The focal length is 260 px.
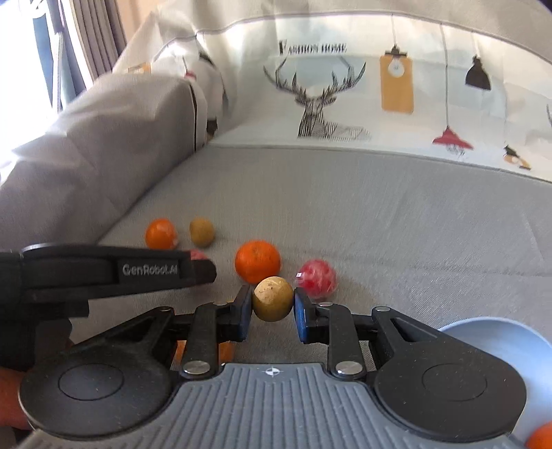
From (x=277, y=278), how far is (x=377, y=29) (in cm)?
46.7

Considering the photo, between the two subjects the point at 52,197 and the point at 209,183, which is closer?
the point at 52,197

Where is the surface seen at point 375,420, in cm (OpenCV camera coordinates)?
(2.0, 3.8, 3.7)

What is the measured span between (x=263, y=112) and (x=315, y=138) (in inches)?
5.27

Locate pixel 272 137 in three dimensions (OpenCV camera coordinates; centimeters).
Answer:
(-0.5, -14.8, 42.7)

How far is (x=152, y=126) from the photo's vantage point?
0.968ft

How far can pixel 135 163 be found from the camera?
290 mm

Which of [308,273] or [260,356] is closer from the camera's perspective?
[260,356]

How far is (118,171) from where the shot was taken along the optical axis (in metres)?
0.267

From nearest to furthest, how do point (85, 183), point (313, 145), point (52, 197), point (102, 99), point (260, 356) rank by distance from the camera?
point (260, 356) < point (52, 197) < point (85, 183) < point (102, 99) < point (313, 145)

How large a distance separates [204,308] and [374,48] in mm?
485

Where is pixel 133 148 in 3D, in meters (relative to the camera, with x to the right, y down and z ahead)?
(-0.179, -0.097, 0.282)

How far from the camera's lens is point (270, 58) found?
426 millimetres

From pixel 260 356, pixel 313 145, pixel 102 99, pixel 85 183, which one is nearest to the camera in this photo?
pixel 260 356

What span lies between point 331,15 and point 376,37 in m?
0.092

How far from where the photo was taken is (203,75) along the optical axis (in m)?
0.404

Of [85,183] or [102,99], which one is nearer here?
[85,183]

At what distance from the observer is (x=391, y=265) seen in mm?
214

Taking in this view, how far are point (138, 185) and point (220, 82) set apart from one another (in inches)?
11.14

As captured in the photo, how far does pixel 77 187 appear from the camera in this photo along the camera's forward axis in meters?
0.216

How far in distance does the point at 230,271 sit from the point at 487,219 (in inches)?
11.51

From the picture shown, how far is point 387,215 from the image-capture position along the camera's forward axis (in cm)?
26.0

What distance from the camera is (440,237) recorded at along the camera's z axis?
0.225 metres
